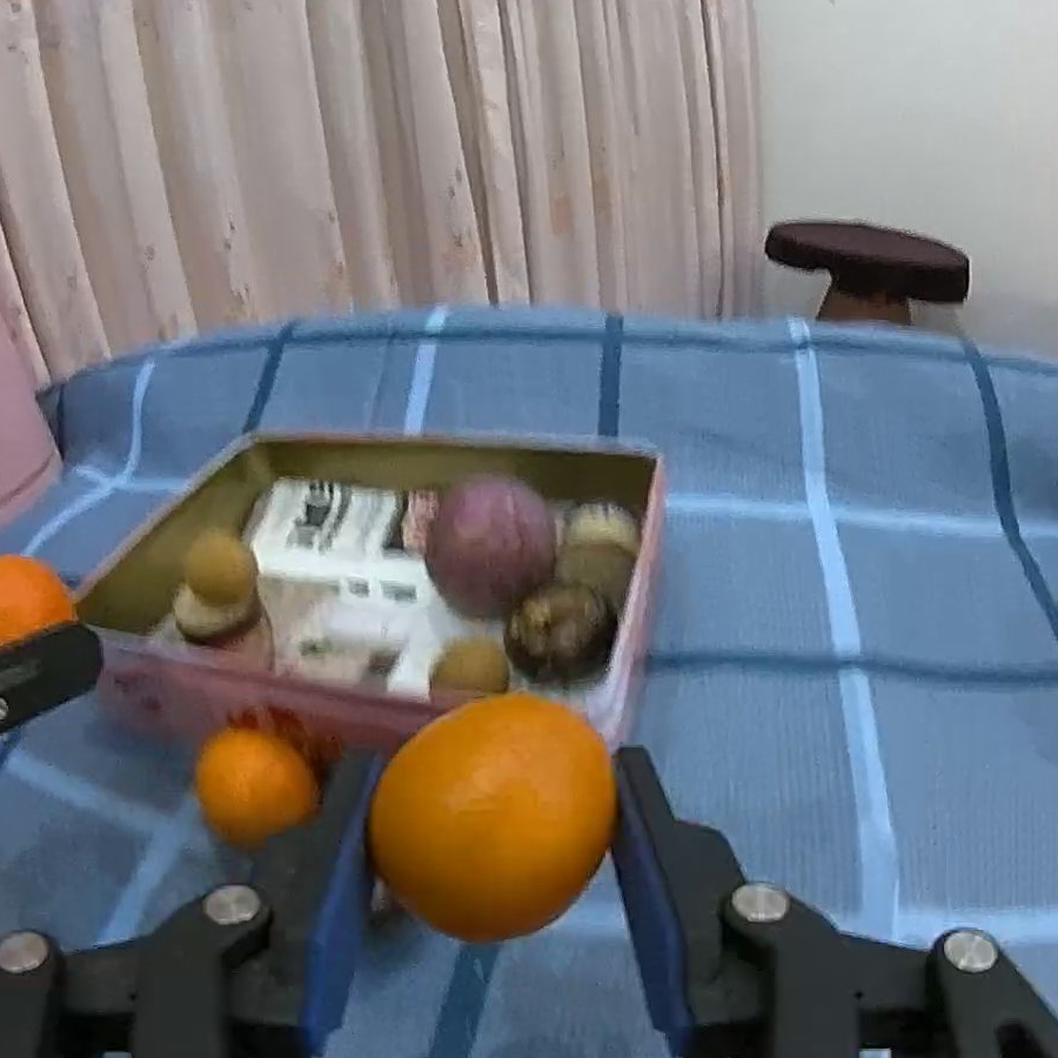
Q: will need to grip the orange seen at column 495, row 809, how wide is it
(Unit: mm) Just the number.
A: 34
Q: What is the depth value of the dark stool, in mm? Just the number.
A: 1575
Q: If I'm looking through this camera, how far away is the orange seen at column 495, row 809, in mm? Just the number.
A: 94
